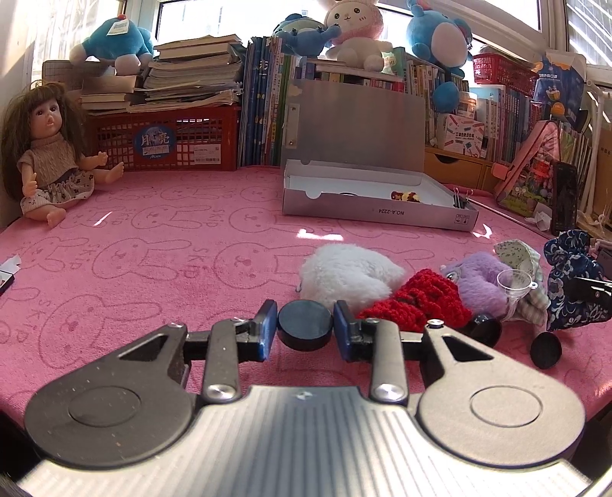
What's the z-distance of pixel (249, 18) from the camera? Tell me briefly.
Answer:
Looks like 25.0 inches.
the depth at pixel (276, 265)? Tell me briefly.
Answer:
That's 10.6 inches.
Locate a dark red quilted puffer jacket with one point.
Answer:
This photo doesn't show any dark red quilted puffer jacket.
At which pixel can you see a red crate, and how far away, in inches?
Answer:
(165, 139), 21.2 inches
